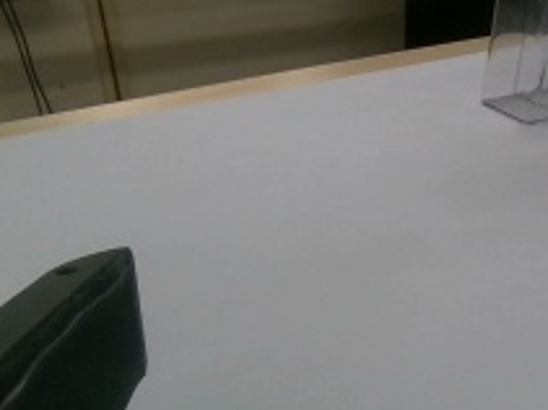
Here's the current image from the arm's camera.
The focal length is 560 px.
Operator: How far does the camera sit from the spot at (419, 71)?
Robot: 54.8 cm
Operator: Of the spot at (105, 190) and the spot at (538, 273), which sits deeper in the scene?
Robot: the spot at (105, 190)
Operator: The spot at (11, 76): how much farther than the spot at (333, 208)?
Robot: 108.3 cm
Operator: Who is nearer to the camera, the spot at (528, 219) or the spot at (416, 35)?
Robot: the spot at (528, 219)
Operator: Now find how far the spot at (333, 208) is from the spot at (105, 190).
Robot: 14.0 cm
